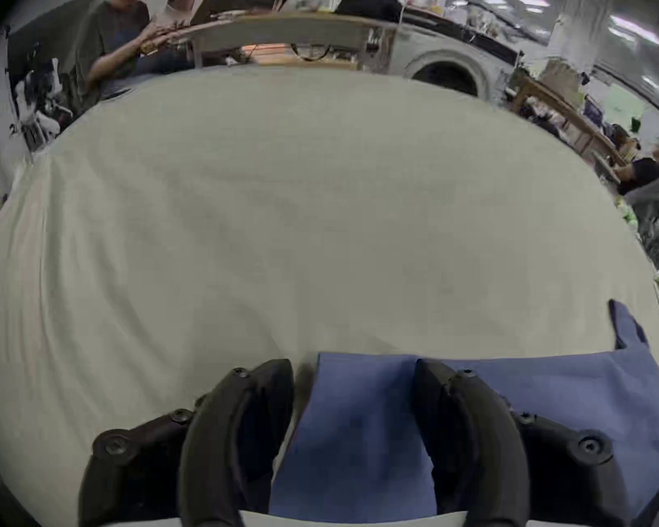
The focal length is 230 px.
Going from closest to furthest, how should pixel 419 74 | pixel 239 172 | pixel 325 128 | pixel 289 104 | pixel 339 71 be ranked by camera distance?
pixel 239 172, pixel 325 128, pixel 289 104, pixel 339 71, pixel 419 74

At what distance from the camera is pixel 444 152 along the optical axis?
0.23m

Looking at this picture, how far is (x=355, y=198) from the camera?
0.17 metres

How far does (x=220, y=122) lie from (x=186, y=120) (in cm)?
6.4

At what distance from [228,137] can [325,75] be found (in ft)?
1.22

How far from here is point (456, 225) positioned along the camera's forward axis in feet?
0.53

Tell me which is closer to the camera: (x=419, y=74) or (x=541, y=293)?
(x=541, y=293)

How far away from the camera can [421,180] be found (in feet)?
0.62

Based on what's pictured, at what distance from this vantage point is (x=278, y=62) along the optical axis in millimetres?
1015

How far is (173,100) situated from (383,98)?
1.266 ft

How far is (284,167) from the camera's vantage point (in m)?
0.18

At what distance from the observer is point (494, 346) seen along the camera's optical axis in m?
0.11

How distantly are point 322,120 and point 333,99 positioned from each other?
9.9 cm

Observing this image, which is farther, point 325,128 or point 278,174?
point 325,128

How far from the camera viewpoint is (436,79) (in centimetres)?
74.6

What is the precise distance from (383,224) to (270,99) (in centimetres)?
28.0

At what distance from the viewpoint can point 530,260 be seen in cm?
15.1

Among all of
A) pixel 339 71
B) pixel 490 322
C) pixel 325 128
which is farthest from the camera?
pixel 339 71

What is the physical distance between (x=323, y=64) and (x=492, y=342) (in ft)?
4.58

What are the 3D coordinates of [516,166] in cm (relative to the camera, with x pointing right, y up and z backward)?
(28.2, 14.9, -25.5)

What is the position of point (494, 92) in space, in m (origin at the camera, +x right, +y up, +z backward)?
(0.754, 0.809, -0.695)

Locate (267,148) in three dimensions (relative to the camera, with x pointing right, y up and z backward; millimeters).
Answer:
(-60, 108, -198)

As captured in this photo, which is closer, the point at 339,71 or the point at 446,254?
the point at 446,254
